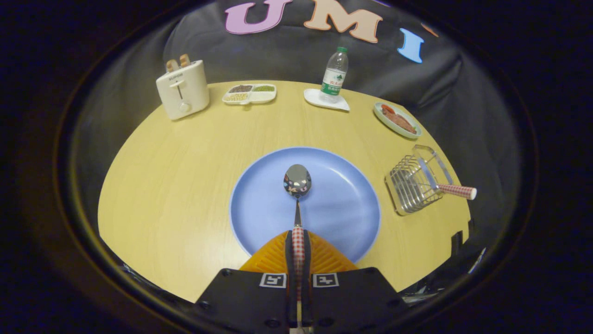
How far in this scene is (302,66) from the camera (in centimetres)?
51.7

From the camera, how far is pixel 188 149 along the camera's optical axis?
0.246 metres

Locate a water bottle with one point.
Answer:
[334, 74]

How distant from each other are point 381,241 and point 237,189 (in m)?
0.228

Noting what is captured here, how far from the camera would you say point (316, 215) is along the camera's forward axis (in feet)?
0.648

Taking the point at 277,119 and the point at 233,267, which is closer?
the point at 233,267

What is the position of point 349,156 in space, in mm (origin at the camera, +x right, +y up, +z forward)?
(100, 39, 291)

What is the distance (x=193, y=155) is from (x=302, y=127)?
241mm

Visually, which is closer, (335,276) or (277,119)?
(335,276)

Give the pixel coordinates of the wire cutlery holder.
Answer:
(415, 185)

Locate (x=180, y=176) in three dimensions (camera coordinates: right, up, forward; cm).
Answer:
(-21.0, -0.6, 20.8)

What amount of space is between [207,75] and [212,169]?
0.683 meters

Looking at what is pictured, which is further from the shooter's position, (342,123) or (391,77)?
(391,77)

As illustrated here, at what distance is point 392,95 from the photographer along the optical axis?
23.15 inches

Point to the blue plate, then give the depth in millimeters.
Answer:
(343, 204), 211 millimeters

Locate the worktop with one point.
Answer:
[162,195]

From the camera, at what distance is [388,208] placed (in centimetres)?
22.8

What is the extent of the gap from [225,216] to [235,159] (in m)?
0.114

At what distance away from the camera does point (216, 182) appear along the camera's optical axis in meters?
0.214

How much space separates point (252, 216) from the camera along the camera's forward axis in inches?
7.19

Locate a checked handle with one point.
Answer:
(456, 190)

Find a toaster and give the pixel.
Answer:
(183, 91)

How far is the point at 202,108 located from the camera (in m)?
0.318
